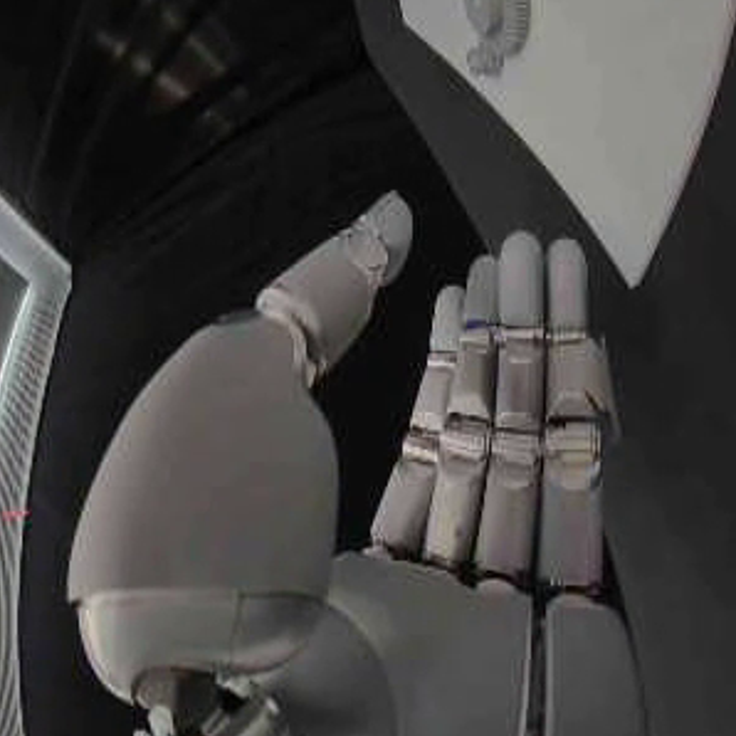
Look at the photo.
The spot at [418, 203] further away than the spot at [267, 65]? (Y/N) N
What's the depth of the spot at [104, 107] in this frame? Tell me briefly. In camera coordinates, the spot at [104, 107] has a depth of 38.0 in.
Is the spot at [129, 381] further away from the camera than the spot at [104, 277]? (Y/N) N
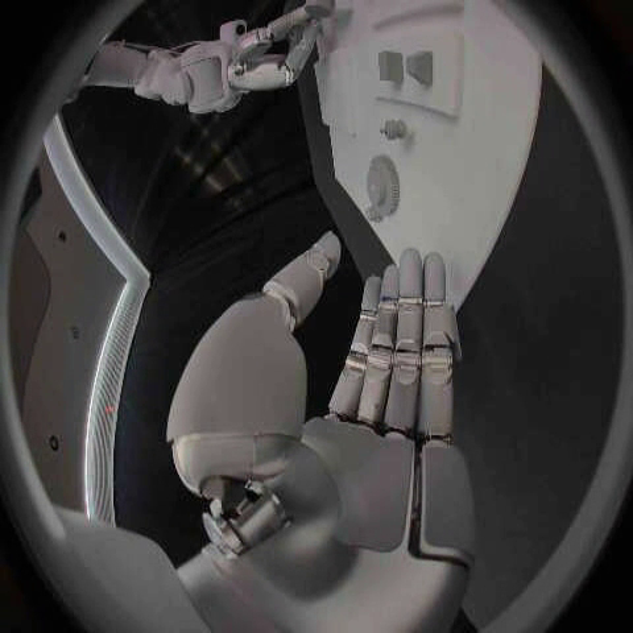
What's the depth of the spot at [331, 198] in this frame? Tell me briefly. In camera coordinates, the spot at [331, 198] has a depth of 18.1 in.
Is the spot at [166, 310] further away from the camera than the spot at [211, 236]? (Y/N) N
